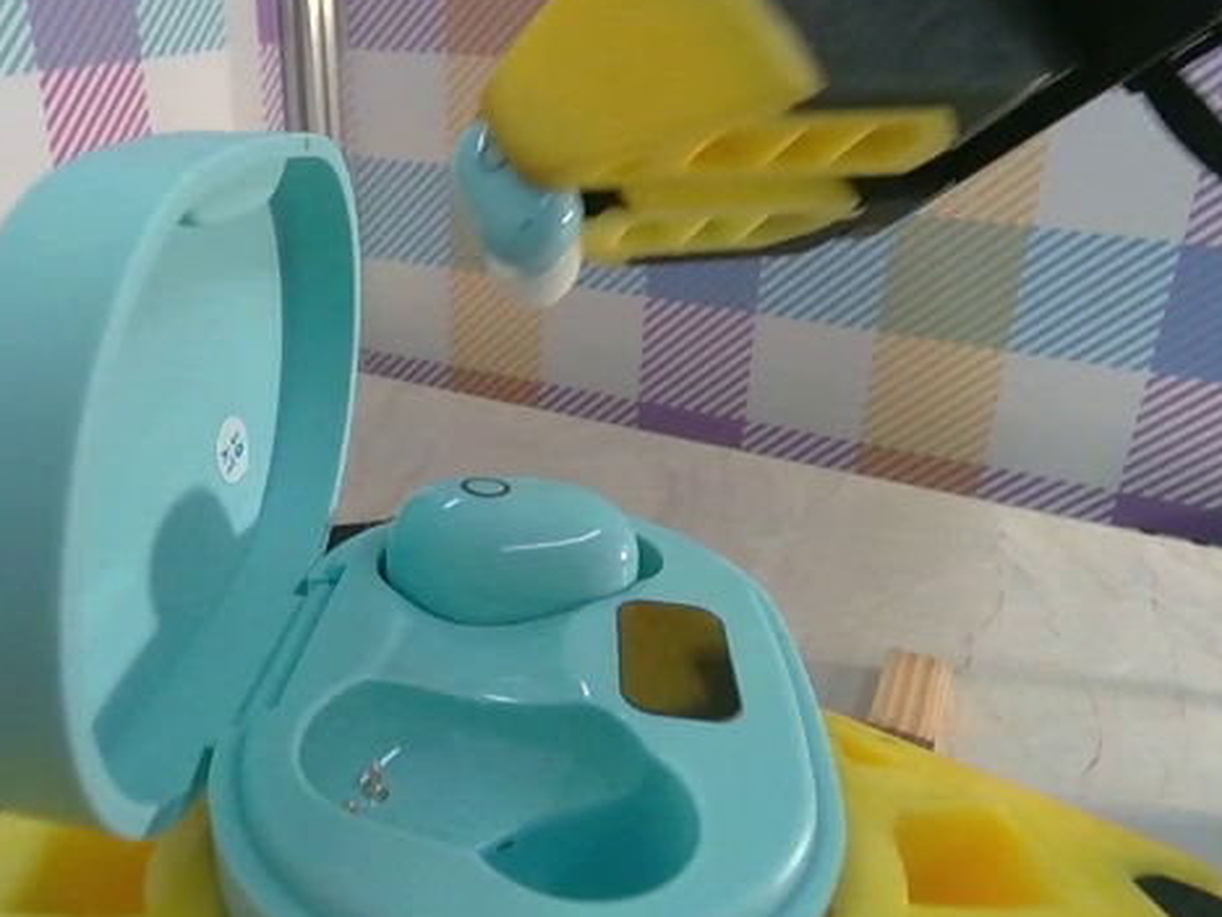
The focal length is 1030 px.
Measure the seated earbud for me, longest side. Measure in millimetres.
21 mm.
